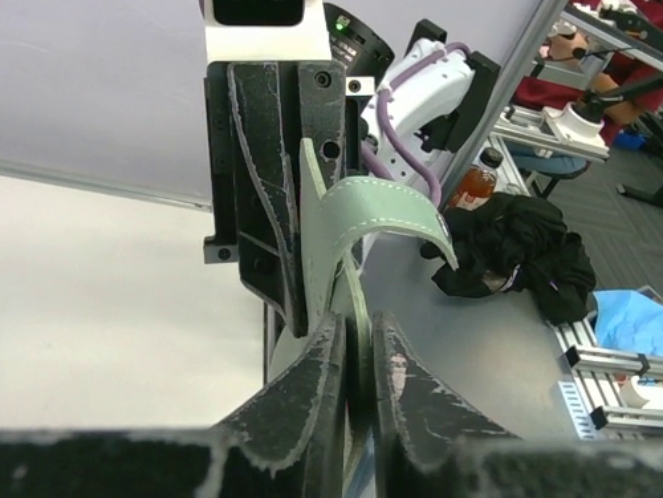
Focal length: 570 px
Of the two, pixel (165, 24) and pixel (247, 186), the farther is pixel (165, 24).
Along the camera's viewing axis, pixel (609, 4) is 42 in out.
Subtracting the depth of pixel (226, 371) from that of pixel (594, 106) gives 29 in.
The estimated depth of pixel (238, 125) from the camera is 10 in.
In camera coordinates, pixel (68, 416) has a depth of 25 in.
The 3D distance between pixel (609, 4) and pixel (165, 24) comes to 32 in.
